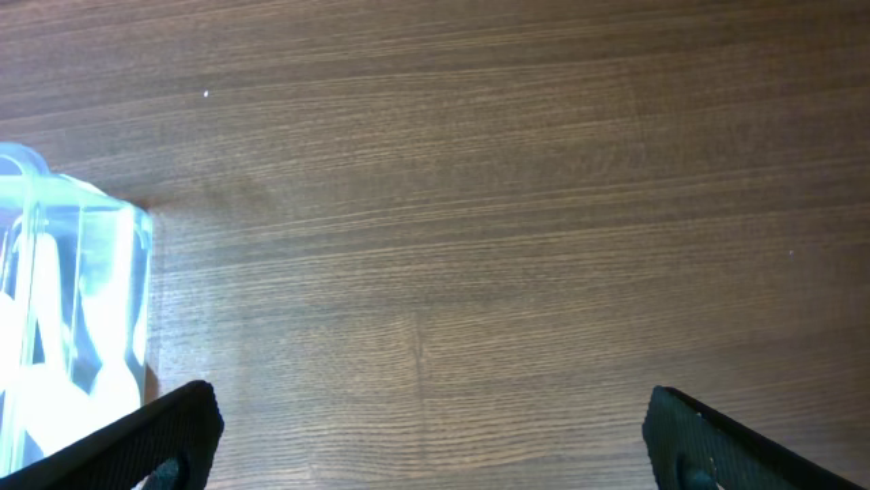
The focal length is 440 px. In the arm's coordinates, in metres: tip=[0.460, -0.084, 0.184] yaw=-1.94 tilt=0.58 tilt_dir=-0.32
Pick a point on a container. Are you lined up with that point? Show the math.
Container: pixel (74, 232)
Where the gripper would land: (441, 342)
Offset right in the image ≈ -0.260 m
Offset up in the image ≈ 0.073 m
Image right, in the arm's axes = (cos(yaw), sin(yaw)) = (cos(-1.94), sin(-1.94)) = (-0.361, -0.933)
Image up, in the arm's axes = (-sin(yaw), cos(yaw)) = (0.933, -0.361)
Move = offset right · image right + offset up · image up = -0.260 · (-0.361, -0.933) + 0.073 · (0.933, -0.361) = (0.162, 0.216) m
Target = tip + move = (0.460, -0.084) + (0.162, 0.216) = (0.622, 0.132) m
Length of the move = √(0.162² + 0.216²) = 0.270 m
Lined up (within 0.02 m)? 0.270 ≥ 0.02, so no
